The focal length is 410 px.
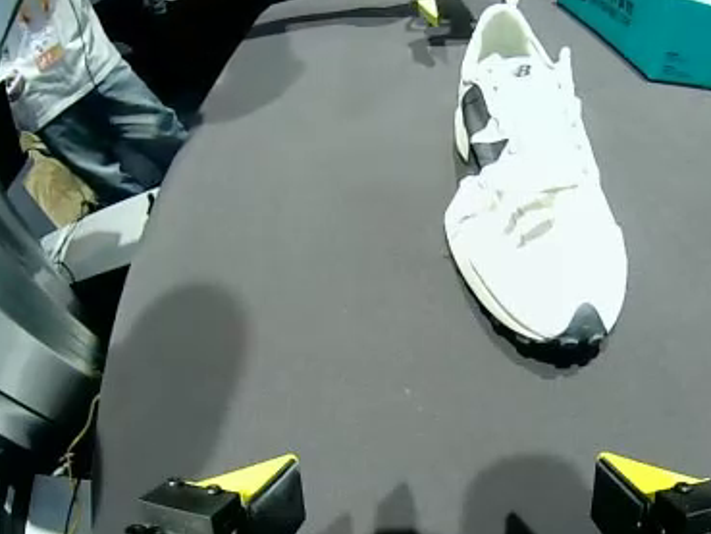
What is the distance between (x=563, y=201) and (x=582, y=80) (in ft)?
1.108

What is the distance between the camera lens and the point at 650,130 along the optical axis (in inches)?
13.41

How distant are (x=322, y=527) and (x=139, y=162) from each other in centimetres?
156.6

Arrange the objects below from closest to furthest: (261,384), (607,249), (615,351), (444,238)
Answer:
(607,249) < (615,351) < (261,384) < (444,238)

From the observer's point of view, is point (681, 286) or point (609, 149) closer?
point (681, 286)

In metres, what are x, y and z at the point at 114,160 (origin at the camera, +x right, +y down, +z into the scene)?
(-0.943, -0.422, 1.341)

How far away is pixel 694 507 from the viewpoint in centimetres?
4.7

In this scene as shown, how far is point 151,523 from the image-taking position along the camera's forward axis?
67 millimetres

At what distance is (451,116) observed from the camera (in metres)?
0.394

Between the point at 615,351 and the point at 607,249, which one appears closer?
the point at 607,249

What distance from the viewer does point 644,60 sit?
40.3cm

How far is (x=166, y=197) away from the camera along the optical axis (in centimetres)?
42.0

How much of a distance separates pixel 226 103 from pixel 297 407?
1.493ft

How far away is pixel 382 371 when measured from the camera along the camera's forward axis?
0.244 metres

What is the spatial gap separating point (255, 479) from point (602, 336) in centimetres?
17.4

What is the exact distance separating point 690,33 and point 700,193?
0.268 meters

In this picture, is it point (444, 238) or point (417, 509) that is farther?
point (444, 238)

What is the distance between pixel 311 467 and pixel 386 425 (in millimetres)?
52

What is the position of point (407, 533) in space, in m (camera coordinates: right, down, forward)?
(0.021, 0.140, 0.182)

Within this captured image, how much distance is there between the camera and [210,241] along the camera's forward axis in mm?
353

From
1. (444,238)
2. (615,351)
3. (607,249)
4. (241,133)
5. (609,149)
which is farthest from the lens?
(241,133)

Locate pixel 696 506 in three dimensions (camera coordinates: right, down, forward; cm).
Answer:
(6.4, 4.6, 4.8)

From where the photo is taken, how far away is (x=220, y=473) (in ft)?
0.741
